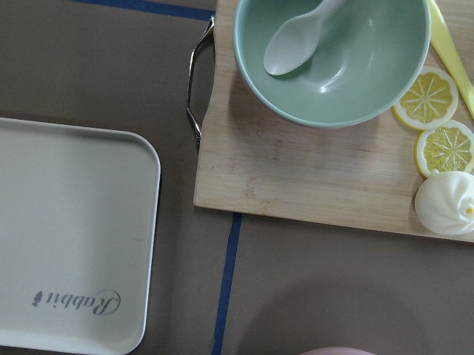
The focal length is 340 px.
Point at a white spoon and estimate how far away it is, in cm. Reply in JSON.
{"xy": [293, 44], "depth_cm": 27.6}
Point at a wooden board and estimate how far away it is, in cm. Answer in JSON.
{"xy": [351, 177], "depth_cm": 32.0}
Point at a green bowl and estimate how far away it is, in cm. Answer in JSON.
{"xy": [367, 59], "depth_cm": 27.8}
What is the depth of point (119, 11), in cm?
32.4
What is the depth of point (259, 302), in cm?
34.2
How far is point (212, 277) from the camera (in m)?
0.34
